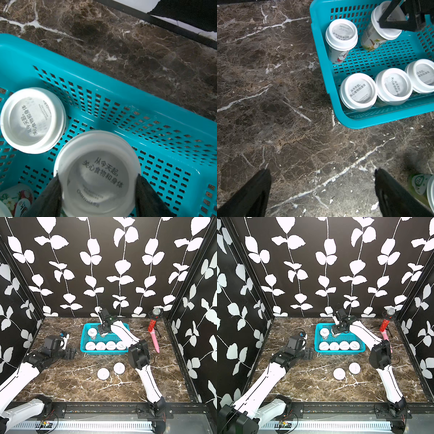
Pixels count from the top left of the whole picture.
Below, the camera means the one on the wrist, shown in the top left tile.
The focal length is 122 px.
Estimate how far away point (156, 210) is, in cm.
6.3
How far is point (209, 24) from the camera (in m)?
0.22
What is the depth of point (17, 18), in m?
0.24
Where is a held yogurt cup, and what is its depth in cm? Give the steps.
Position in the image: (94, 150)
Edges: (53, 173), (139, 173)
Size in the image = 139 - 53 = 86 px
Physical size ≈ 6.6 cm
Depth = focal length × physical size / size in the image = 122 × 6.6 / 86 = 9.4 cm
